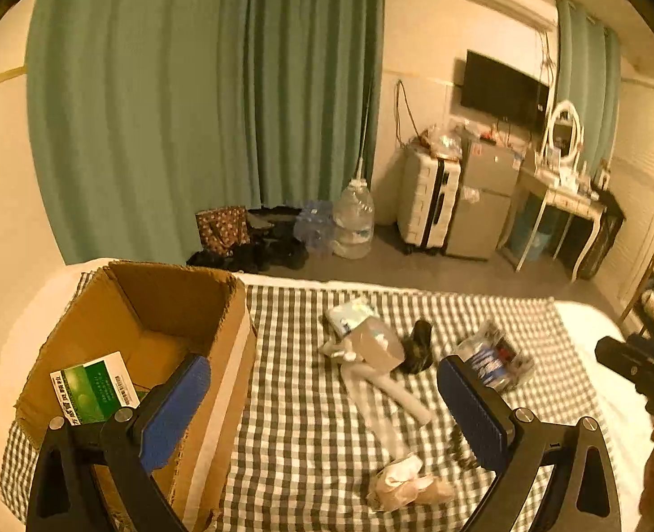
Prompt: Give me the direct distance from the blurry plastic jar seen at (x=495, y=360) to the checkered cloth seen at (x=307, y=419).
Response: 0.9 feet

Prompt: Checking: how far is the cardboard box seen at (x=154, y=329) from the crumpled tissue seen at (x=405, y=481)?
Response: 1.3 feet

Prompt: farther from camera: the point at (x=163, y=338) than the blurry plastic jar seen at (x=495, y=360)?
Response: Yes

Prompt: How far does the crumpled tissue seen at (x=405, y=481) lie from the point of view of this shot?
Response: 0.7 feet

